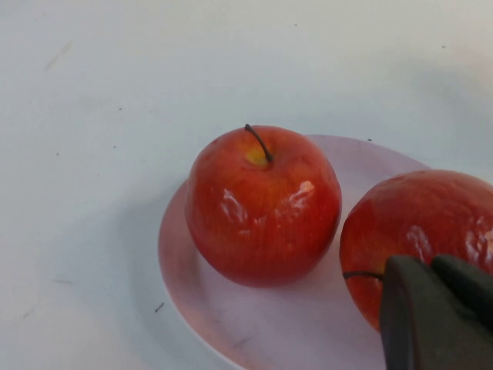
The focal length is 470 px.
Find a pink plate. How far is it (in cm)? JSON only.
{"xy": [306, 325], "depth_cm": 23.3}
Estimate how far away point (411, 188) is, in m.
0.194
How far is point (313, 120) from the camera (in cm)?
36.9
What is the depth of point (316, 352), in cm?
22.3
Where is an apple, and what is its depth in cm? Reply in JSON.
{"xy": [263, 202], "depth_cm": 20.6}
